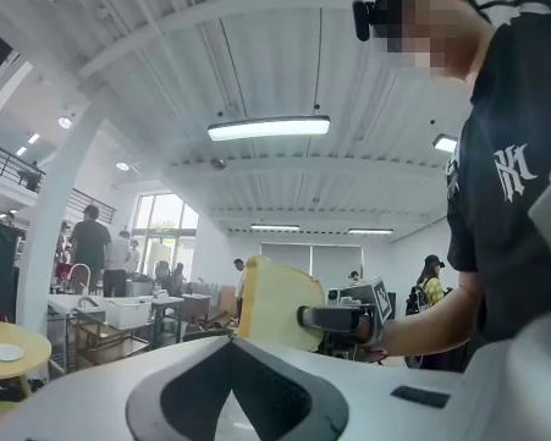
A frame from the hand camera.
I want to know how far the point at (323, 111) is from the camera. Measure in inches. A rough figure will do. 73 in
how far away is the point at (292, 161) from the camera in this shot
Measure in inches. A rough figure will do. 100 in
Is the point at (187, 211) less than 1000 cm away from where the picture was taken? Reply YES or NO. YES
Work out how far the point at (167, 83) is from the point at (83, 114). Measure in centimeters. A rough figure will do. 83 cm
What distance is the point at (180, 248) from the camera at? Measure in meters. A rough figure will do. 5.13 m
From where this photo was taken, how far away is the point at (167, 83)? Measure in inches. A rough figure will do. 54 in
